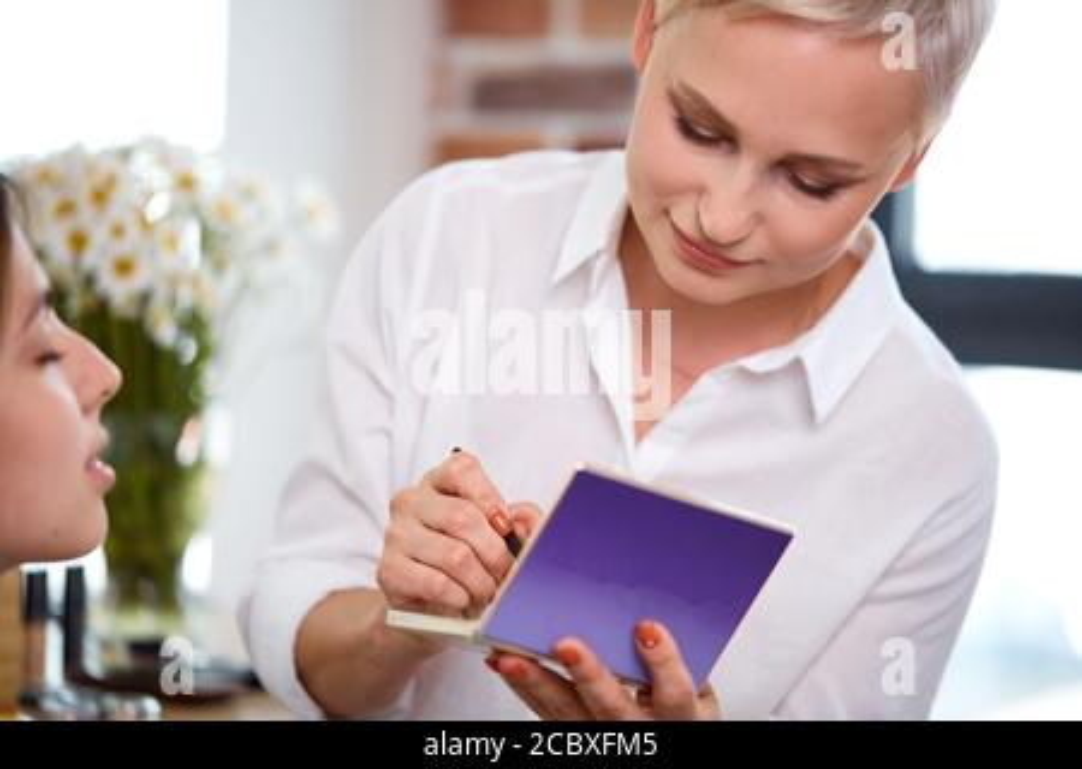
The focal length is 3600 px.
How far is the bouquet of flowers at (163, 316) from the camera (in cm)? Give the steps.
Opposite edges: (56, 150), (175, 603)
Physical span ≈ 34.3 cm
Span in the image = √((175 - 56)² + (603 - 150)²) = 468 px
Depth = focal length · physical span / span in the image = 3600 · 34.3 / 468 = 263.8 cm
